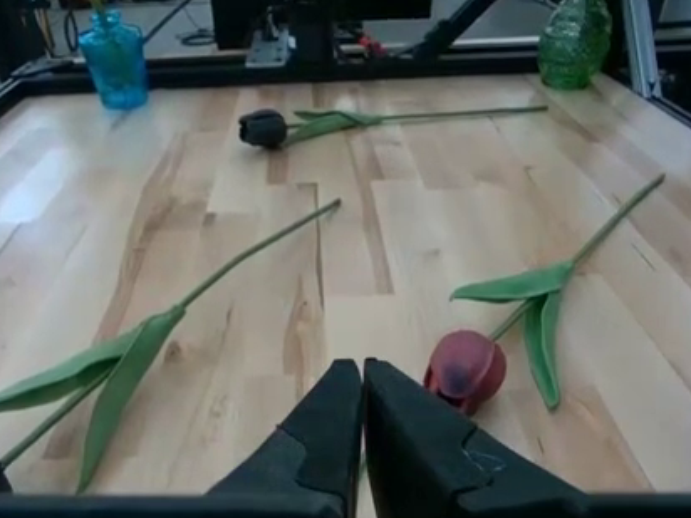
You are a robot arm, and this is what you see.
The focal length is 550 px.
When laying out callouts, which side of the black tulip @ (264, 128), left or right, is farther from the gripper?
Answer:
Left.
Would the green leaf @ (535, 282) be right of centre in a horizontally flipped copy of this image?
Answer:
No.
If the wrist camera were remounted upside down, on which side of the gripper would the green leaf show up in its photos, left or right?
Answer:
Left.
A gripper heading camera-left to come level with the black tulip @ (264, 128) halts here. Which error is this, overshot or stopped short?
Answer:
Stopped short.
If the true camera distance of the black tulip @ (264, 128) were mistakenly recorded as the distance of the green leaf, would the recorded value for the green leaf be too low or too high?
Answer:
Too high.
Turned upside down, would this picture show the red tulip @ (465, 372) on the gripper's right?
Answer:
No.
